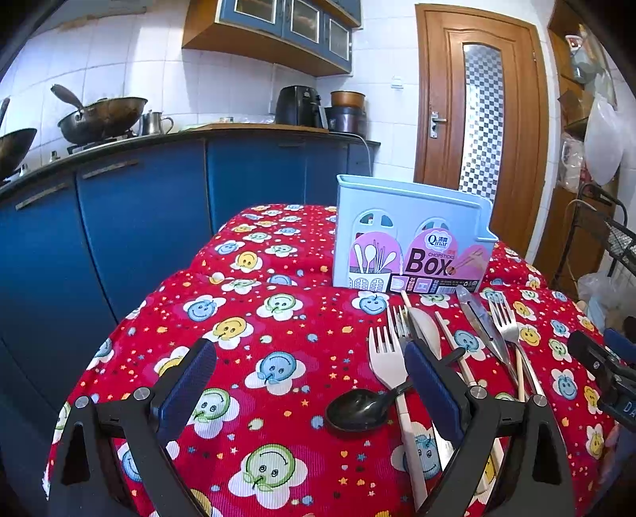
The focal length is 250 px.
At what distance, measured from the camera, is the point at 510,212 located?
111.0cm

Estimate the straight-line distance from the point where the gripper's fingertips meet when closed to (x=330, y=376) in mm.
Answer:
45

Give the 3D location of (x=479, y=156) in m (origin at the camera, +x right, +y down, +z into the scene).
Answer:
(1.011, -0.705, 1.111)

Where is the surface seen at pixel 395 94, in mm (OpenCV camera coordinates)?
(540, -1159, 1229)

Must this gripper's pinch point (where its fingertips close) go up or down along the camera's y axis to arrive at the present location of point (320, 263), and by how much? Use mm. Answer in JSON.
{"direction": "up", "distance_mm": 47}

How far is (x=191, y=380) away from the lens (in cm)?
8.0

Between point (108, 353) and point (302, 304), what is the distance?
183 mm

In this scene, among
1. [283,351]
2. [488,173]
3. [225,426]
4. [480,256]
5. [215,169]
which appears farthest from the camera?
[488,173]

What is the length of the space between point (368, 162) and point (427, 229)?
1429 millimetres

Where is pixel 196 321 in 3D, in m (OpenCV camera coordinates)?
(-0.102, 0.043, 0.197)

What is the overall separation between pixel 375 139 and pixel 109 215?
1.569 m

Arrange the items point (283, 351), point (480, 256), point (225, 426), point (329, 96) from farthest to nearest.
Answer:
point (329, 96) → point (480, 256) → point (283, 351) → point (225, 426)

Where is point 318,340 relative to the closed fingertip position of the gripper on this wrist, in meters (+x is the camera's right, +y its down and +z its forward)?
(0.005, 0.018, 0.056)

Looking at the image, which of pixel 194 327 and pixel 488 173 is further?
pixel 488 173

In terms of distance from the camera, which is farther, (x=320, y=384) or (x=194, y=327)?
(x=194, y=327)

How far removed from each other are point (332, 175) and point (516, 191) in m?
1.140

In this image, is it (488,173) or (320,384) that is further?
(488,173)

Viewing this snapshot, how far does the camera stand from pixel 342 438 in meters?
0.115

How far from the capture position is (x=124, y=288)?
1.689ft

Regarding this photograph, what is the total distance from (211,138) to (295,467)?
74.5 centimetres

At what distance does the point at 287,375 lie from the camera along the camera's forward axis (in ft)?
0.510

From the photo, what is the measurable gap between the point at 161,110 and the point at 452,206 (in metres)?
1.194

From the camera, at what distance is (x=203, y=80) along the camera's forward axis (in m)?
0.849

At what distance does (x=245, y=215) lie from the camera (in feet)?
1.477

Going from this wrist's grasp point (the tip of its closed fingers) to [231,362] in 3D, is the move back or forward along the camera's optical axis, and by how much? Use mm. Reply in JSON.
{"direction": "forward", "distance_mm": 32}

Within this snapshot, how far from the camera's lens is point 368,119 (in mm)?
1412

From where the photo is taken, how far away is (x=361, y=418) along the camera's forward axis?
118mm
